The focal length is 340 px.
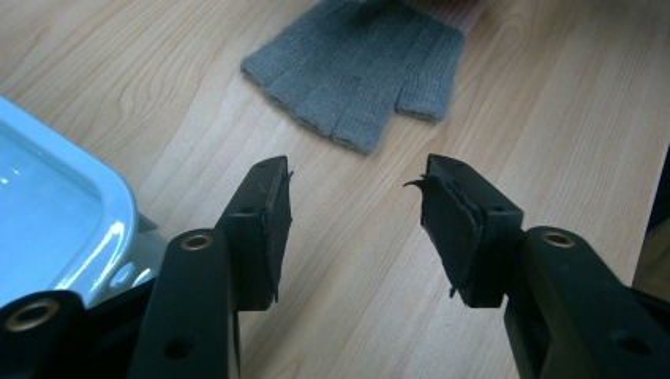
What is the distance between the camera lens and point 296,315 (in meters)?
0.158

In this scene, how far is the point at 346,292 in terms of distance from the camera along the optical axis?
6.45 inches

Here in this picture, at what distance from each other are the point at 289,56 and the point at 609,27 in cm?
23.1

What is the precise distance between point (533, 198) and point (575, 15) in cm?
15.7

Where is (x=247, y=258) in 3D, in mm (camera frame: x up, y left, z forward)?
(-16, 20, 79)

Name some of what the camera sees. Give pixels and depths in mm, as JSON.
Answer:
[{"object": "glove", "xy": [356, 71], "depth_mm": 203}]

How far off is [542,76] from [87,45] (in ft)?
0.935

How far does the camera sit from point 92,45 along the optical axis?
0.204 m

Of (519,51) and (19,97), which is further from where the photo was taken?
(519,51)

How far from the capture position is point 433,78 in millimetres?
207

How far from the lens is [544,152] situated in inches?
7.96

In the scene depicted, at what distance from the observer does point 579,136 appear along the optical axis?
208mm

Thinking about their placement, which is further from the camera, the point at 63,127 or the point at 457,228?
the point at 63,127

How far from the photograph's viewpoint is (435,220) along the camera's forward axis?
101mm

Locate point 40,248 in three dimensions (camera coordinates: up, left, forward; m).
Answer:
(-0.028, 0.138, 0.159)

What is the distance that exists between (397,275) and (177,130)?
0.460 ft

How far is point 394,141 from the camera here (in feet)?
0.645

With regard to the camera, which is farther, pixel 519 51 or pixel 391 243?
pixel 519 51
